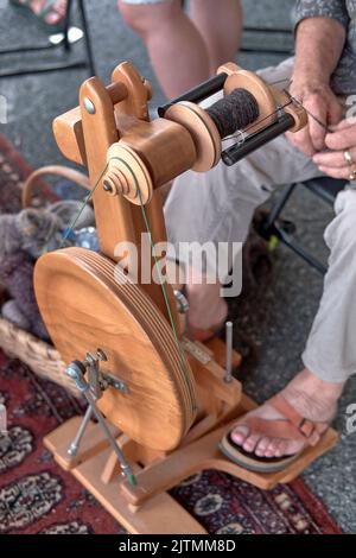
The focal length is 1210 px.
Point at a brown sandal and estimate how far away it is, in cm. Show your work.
Location: (274, 431)
Opposite edges: (227, 456), (328, 423)
Size in the image = √((328 - 227)² + (456 - 423)²) = 106 px
Actual size ≈ 21.7 cm
Depth = focal length · actual size / size in the image = 1210 · 21.7 / 106 = 247.7 cm
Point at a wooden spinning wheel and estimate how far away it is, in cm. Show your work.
Location: (141, 312)
Opposite edges: (145, 81), (145, 530)
Size in the image = 530 - 81 = 449 px
Actual size ≈ 75.6 cm
Depth = focal length · actual size / size in the image = 1210 · 75.6 / 449 = 203.7 cm
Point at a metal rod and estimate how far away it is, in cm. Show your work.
Location: (110, 437)
Opposite edges: (86, 390), (134, 483)
Size in the image = √((134 - 86)² + (483 - 390)²) = 105 px
Actual size ≈ 20.2 cm
Depth = focal length · actual size / size in the image = 1210 · 20.2 / 105 = 232.8 cm
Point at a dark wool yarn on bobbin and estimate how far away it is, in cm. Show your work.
Location: (234, 112)
Opposite edges: (215, 124), (255, 100)
Size in the image = √((255 - 215)² + (124 - 100)²) = 47 px
Actual size ≈ 7.4 cm
Depth = focal length · actual size / size in the image = 1210 · 7.4 / 47 = 190.5 cm
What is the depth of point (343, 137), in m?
2.226
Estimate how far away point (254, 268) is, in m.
2.926
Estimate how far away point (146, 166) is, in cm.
183.5
